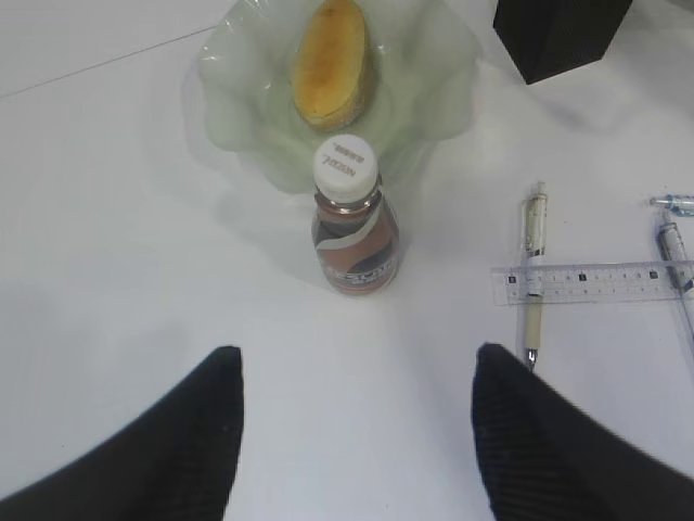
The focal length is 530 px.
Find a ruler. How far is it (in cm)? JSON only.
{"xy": [632, 281], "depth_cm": 39.3}
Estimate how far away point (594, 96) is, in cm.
45.7
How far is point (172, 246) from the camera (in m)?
0.431
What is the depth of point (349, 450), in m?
0.366
